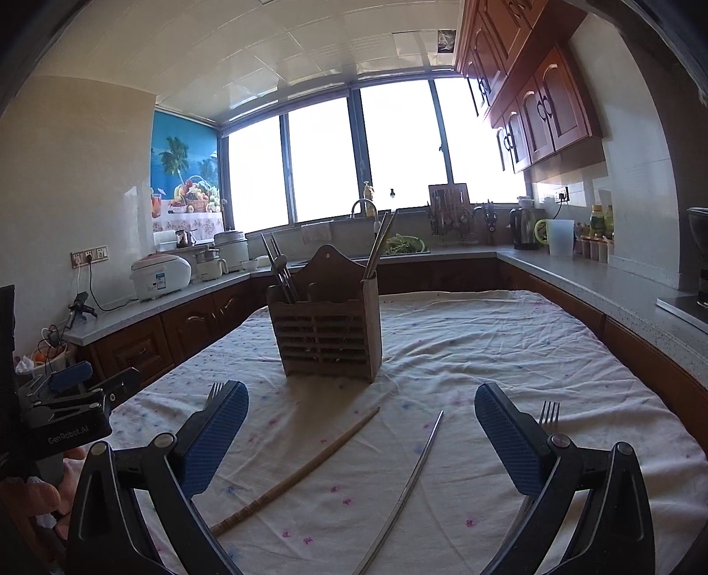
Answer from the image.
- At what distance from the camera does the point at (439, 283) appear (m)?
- Approx. 1.372 m.
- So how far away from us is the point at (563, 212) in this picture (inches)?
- Approx. 50.5 in.
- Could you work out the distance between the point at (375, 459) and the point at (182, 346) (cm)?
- Approx. 118.4 cm.
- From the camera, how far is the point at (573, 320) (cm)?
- Approx. 43.2 cm.
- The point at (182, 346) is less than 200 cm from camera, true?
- Yep.
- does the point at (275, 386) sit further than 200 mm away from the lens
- Yep.
